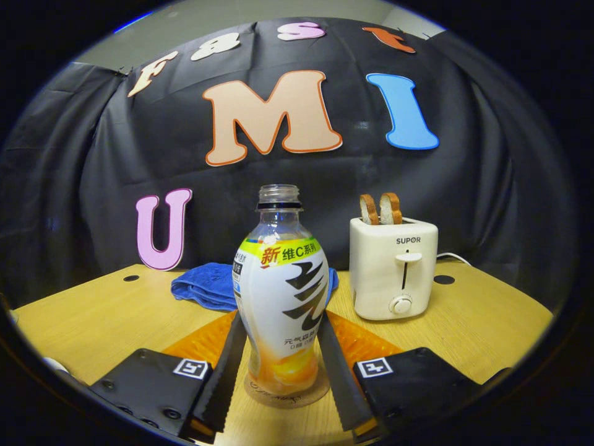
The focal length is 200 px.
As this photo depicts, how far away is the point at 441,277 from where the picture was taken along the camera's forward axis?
0.38 metres

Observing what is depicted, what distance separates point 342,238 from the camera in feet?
1.67

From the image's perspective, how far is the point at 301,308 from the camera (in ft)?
0.34

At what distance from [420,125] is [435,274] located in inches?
17.85

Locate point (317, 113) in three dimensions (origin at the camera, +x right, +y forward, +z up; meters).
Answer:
(0.059, 0.459, 0.336)

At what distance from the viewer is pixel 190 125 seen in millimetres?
511

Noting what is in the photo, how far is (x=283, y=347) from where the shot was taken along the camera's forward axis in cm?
10.3

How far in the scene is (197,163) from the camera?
52.9 cm

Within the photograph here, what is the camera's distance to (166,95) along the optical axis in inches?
19.82

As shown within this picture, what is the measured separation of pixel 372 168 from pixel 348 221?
16.6 centimetres

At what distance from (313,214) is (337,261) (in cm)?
15.8

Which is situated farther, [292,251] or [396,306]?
[396,306]

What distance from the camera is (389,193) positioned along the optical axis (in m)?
0.34

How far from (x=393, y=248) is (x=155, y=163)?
0.76 metres

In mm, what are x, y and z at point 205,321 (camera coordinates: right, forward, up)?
(-164, 290, -203)

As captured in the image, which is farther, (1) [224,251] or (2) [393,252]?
(1) [224,251]

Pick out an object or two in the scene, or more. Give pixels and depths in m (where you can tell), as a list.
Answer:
- coaster (286, 393)
- toaster (393, 266): 0.245 m
- upright bottle (283, 297): 0.100 m

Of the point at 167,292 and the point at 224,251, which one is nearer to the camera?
the point at 167,292
